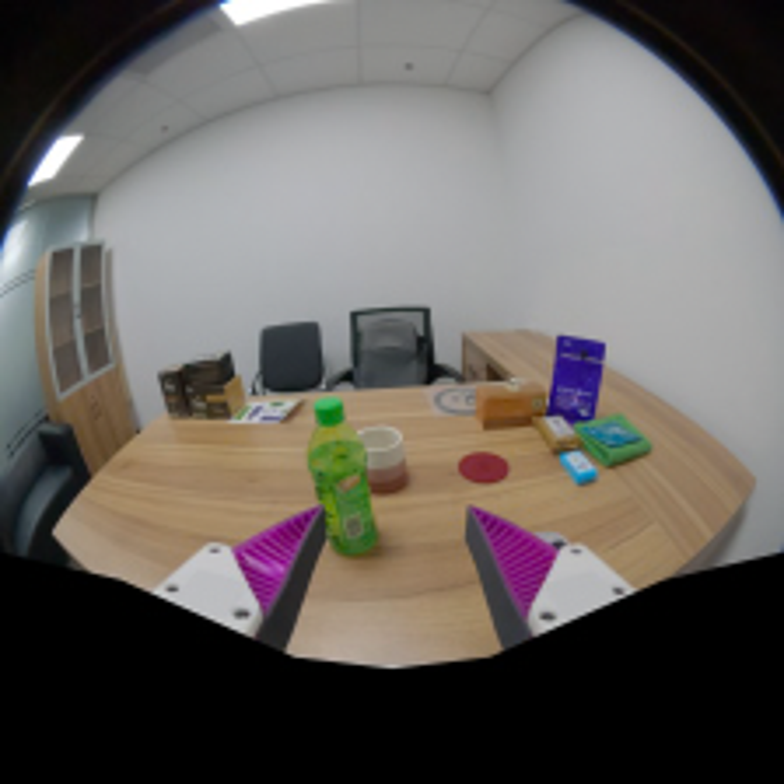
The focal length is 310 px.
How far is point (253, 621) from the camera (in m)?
0.06
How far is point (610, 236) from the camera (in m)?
0.82
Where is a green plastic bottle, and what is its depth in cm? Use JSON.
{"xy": [337, 453], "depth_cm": 29.1}
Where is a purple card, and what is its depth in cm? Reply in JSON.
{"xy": [579, 365], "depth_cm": 57.4}
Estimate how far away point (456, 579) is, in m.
0.29
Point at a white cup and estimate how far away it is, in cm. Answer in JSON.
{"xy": [386, 470], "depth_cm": 44.0}
